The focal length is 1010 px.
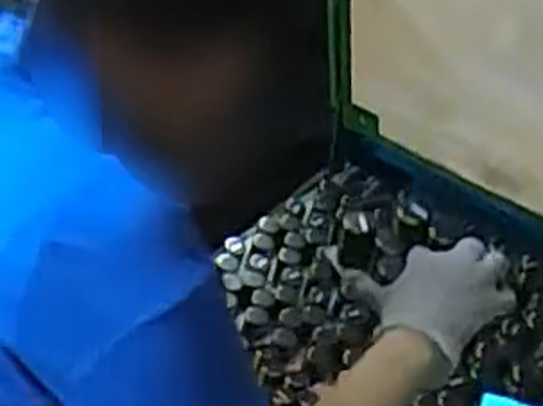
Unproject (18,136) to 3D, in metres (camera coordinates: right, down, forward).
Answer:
(-0.201, -0.053, 0.791)

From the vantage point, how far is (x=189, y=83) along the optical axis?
885mm

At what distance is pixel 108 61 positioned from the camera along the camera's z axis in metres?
0.864

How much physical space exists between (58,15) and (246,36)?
152 mm

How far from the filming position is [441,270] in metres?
0.954

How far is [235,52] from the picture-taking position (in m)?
0.836

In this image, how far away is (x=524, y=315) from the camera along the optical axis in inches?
60.16

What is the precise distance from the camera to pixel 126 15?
779 millimetres

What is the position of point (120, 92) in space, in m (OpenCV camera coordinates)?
(-0.137, -0.100, 0.912)

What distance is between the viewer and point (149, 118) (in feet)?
3.144

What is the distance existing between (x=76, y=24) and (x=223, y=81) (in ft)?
0.463

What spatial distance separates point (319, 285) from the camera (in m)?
1.538

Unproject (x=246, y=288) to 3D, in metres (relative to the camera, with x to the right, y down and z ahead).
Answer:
(-0.040, 0.131, 1.535)

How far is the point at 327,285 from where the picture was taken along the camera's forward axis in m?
1.531
